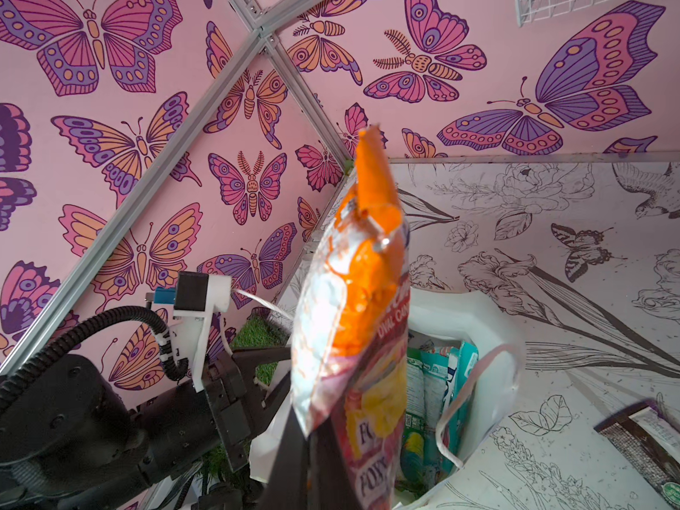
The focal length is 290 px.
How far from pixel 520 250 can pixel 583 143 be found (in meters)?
0.214

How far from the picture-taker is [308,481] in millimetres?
65

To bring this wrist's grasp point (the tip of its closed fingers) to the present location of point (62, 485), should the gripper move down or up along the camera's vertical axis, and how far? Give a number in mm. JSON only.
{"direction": "down", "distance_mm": 71}

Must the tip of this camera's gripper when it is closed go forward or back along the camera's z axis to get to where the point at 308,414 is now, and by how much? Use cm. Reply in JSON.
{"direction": "back", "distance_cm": 2.1}

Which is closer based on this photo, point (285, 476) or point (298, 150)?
point (285, 476)

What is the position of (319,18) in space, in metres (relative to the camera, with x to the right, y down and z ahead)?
(-0.043, -0.438, 0.558)

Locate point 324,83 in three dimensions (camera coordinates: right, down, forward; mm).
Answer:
(-42, -394, 696)

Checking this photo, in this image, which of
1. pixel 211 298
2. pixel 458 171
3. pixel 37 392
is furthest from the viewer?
pixel 458 171

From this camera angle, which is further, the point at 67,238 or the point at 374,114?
the point at 374,114

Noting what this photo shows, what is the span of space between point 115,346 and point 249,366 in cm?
47.7

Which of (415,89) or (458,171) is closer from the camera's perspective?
(415,89)

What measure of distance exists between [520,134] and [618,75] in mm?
148

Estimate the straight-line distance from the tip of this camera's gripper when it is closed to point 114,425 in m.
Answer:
0.159

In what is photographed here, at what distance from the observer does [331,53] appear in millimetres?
613

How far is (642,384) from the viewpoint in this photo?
377 millimetres

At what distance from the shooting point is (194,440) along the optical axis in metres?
0.215

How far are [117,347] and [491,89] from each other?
2.762 ft

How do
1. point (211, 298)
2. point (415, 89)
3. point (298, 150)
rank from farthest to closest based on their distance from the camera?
point (298, 150) → point (415, 89) → point (211, 298)

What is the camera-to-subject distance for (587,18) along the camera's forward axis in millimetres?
408

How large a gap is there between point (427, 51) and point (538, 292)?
16.50 inches

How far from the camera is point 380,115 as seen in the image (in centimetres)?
70.0

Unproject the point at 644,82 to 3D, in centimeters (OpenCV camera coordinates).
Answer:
(40.9, -22.0, 44.0)

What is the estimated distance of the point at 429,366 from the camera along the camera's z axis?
0.427m

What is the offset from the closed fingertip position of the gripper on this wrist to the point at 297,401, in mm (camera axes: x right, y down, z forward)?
(1, -12, -18)

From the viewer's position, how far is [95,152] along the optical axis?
1.490 feet

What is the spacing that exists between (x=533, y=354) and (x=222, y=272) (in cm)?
60.7

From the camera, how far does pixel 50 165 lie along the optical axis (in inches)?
16.32
